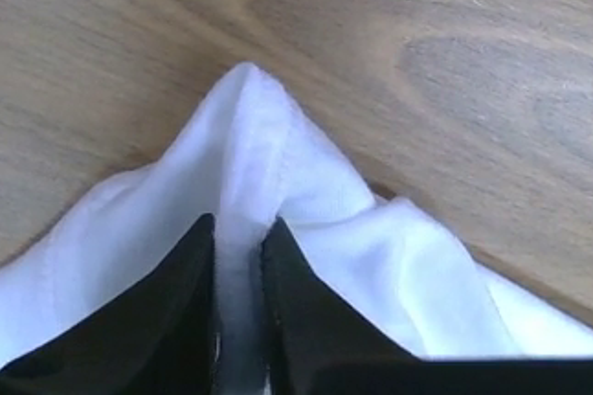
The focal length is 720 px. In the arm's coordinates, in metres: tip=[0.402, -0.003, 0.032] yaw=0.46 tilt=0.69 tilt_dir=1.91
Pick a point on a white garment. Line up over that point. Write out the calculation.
White garment: pixel (250, 162)
Going straight down, the gripper lands at: (233, 211)
Gap right in the picture ≈ 0.003 m
Gap up in the picture ≈ 0.014 m
Picture right, in the arm's axes = (cos(yaw), sin(yaw)) = (cos(0.46), sin(0.46)) = (0.896, 0.444)
Picture up, in the arm's axes = (-sin(yaw), cos(yaw)) = (-0.444, 0.896)
Move = gap right · picture right + gap up · picture up = 0.003 · (0.896, 0.444) + 0.014 · (-0.444, 0.896) = (-0.004, 0.014) m
New position = tip + move = (0.402, -0.003) + (-0.004, 0.014) = (0.398, 0.011) m
Length of the move = √((-0.004)² + 0.014²) = 0.015 m
Already lined up (within 0.02 m)? 0.015 < 0.02, so yes
